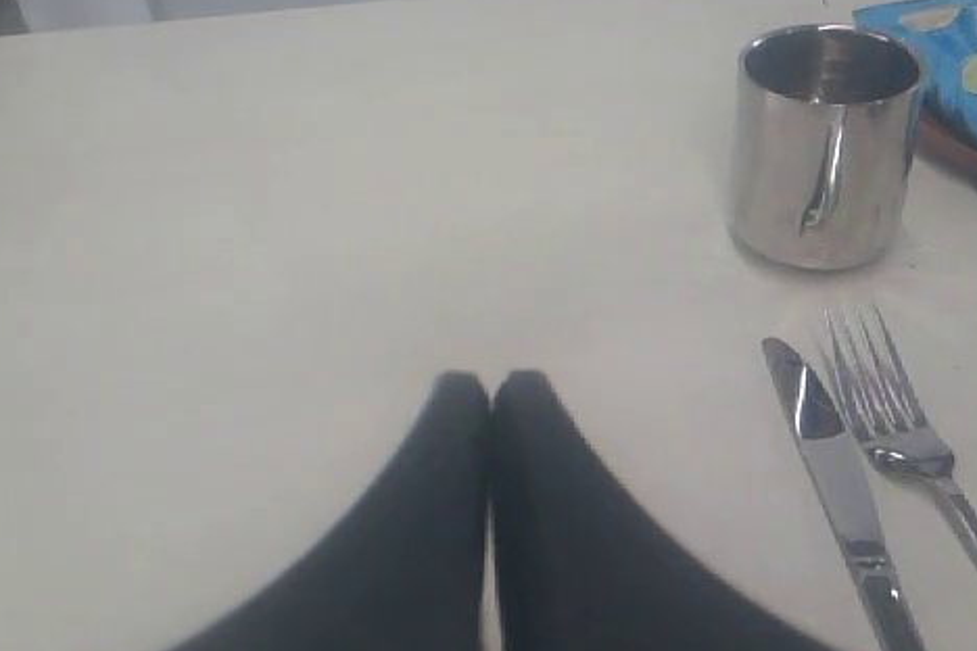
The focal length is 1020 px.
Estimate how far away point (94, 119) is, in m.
0.59
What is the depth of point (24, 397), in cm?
40.3
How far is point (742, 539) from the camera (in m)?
0.32
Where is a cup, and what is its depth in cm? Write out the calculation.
Position in the image: (827, 180)
Edges: (813, 269), (835, 25)
Span in pixels = √((835 − 813)² + (269 − 25)²) = 245 px
Real span ≈ 10.3 cm
Distance from the camera = focal length × real span ÷ span in pixels = 1020 × 10.3 ÷ 245 = 42.9 cm
